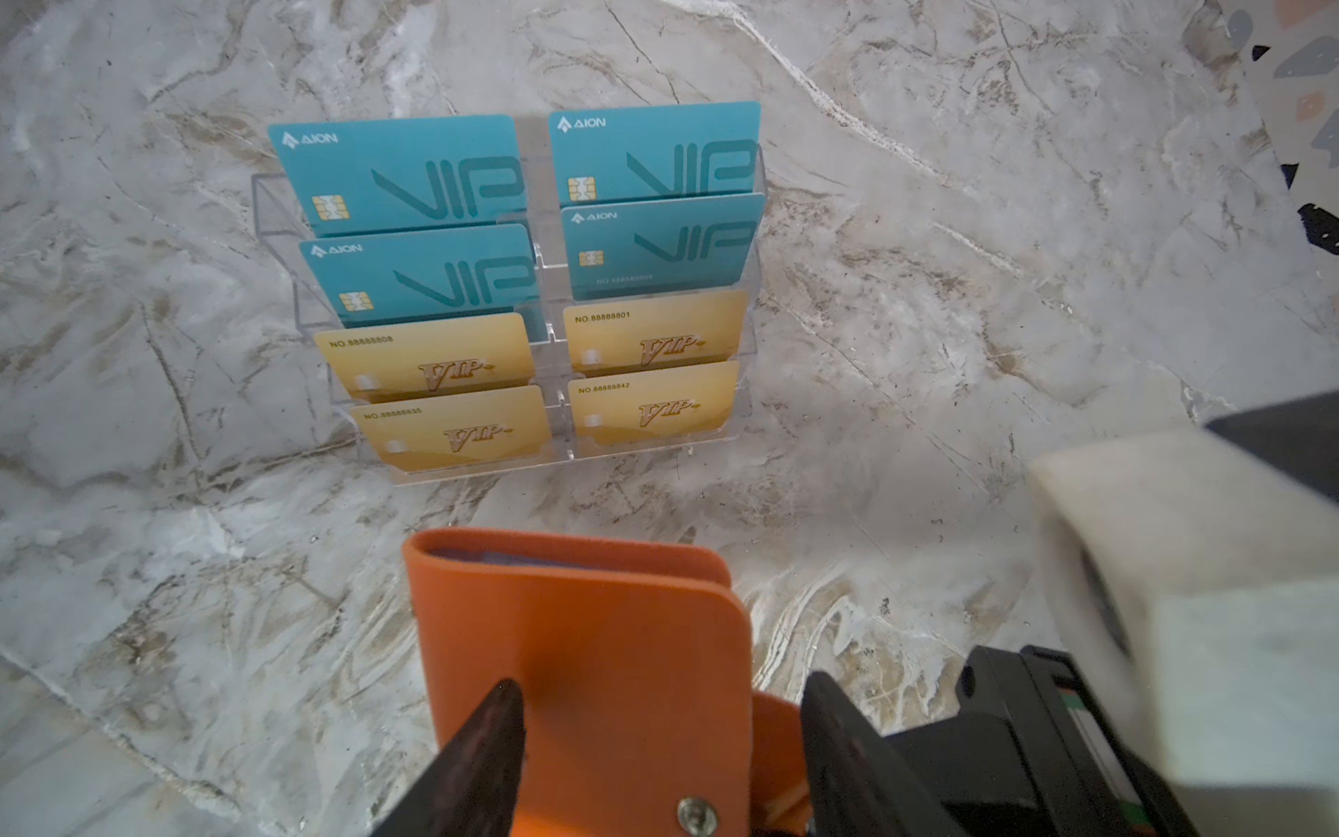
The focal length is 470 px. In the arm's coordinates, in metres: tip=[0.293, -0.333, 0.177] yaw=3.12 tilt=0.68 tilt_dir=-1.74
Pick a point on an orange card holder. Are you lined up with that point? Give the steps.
Orange card holder: at (579, 653)
Spot straight below the gripper: (656, 711)
Offset right in the image ≈ -0.015 m
Offset up in the image ≈ 0.012 m
Image right, in the arm's axes = (cos(yaw), sin(yaw)) = (cos(3.12), sin(3.12)) = (-1.000, 0.022)
Image up, in the arm's axes = (-sin(yaw), cos(yaw)) = (-0.022, -1.000)
Move = offset right × image right + offset up × image up = -0.015 × (-1.000, 0.022) + 0.012 × (-0.022, -1.000) = (0.015, -0.012) m
Goal = tip + move = (0.293, -0.333) + (0.015, -0.012) = (0.308, -0.345) m
Length of the move = √(0.015² + (-0.012)²) = 0.019 m
Lined up (within 0.02 m)? 0.019 < 0.02, so yes
